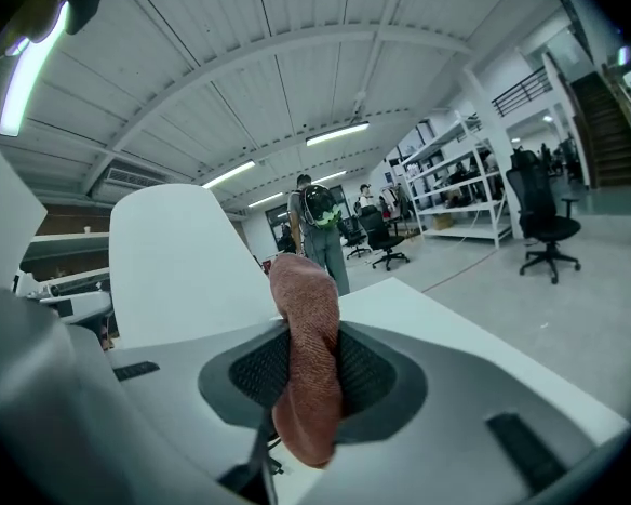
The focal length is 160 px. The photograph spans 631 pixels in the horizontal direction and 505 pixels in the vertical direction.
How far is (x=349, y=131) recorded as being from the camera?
244.3 centimetres

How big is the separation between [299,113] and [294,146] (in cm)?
74.9

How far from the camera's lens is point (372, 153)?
4337 millimetres

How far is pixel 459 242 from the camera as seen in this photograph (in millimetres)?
2400

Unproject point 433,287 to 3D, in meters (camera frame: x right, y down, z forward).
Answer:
(1.397, 0.427, 1.680)

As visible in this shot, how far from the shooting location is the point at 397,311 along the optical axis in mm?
416

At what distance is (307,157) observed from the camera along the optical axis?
3.790 meters

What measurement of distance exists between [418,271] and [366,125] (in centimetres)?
262.8

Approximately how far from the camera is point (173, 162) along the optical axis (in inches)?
79.05

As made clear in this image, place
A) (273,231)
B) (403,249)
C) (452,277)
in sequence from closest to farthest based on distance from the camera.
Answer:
(452,277)
(403,249)
(273,231)

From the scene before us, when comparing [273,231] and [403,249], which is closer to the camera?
[403,249]

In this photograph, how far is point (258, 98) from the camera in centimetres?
155.5

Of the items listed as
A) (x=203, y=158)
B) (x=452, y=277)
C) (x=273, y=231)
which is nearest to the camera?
(x=452, y=277)

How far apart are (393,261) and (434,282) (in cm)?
123.4

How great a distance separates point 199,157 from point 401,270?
397.4cm

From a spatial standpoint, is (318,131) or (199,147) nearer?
(199,147)

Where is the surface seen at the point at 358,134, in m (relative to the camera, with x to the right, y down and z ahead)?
(1.031, -2.782, 3.249)

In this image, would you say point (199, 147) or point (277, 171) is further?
point (277, 171)

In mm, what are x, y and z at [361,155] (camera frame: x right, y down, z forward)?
(1431, -2977, 4419)

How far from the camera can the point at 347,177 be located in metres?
4.917

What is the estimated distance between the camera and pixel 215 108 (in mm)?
1421

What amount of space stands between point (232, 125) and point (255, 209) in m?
2.891

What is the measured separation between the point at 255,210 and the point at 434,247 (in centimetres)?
470.5
